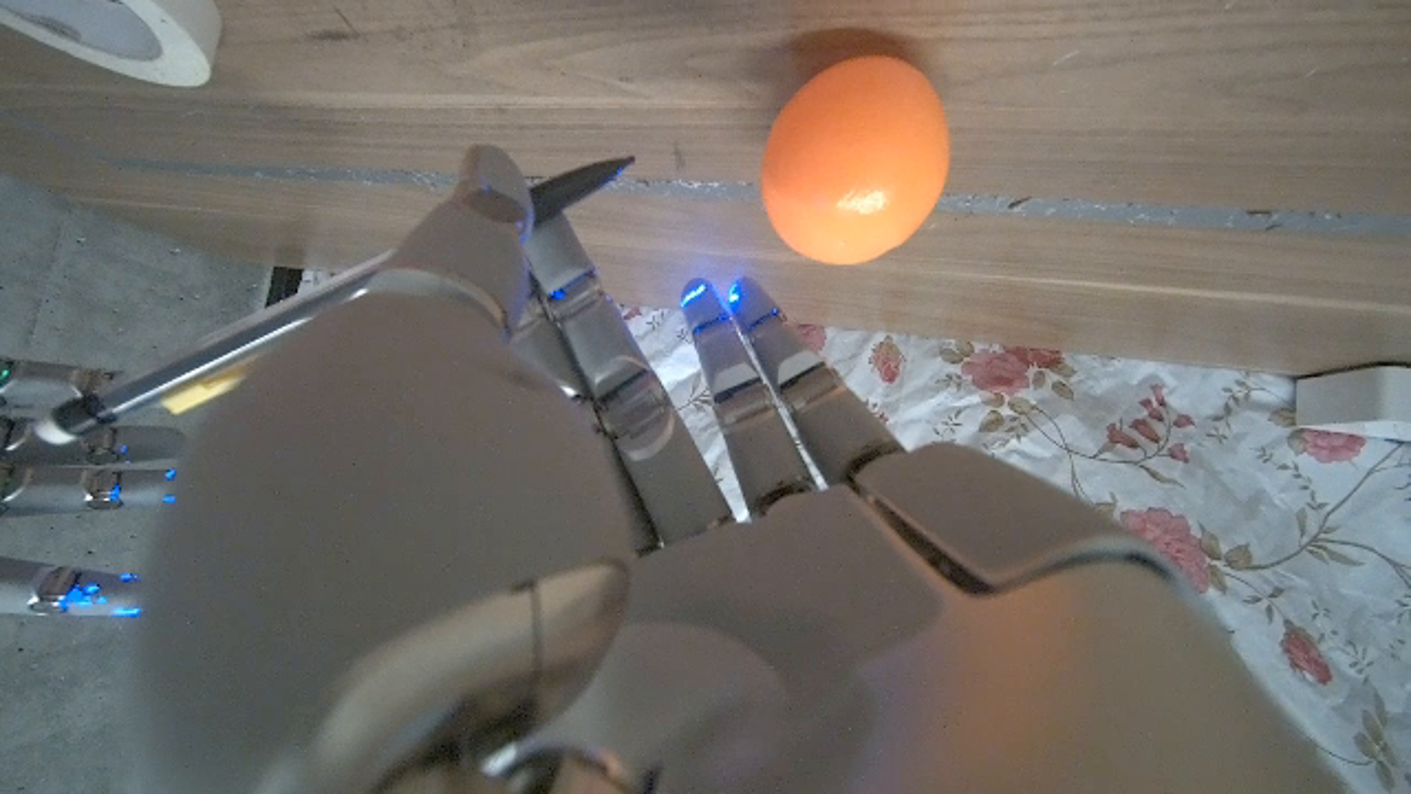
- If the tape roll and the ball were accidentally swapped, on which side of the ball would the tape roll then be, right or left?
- right
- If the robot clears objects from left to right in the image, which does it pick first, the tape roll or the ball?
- the tape roll
